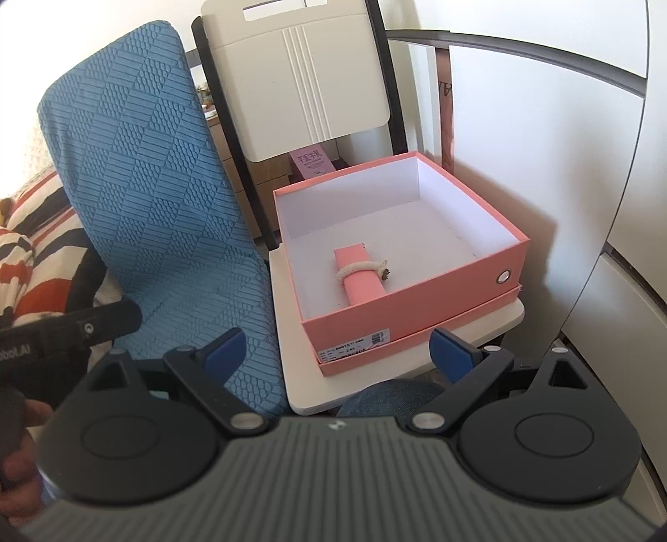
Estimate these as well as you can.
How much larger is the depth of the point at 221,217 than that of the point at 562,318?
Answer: 4 inches.
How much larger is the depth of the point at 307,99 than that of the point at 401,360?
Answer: 4 inches.
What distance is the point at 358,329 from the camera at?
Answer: 13 inches.
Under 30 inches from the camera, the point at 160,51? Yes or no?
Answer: Yes.
